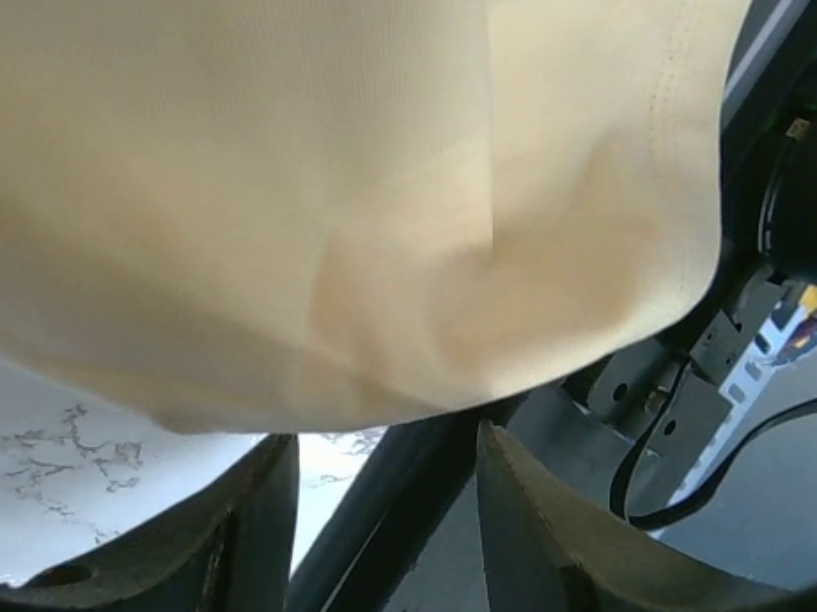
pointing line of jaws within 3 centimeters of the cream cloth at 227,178 Nope
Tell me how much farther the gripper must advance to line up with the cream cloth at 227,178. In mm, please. About 22 millimeters.
